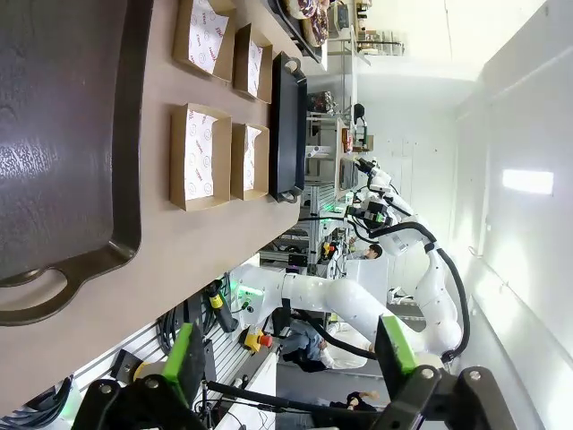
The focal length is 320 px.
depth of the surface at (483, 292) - 3.45 m
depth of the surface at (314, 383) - 3.46 m
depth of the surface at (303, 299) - 0.98 m
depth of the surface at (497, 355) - 2.82 m
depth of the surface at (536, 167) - 2.36 m
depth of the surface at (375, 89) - 4.15 m
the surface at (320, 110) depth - 3.33 m
